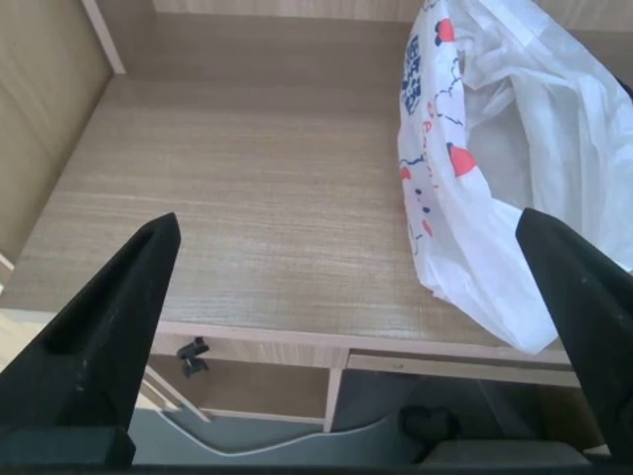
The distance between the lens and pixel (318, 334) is 0.363 meters.
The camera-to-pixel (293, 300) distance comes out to 0.378 meters.
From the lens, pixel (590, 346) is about 0.094 meters away.
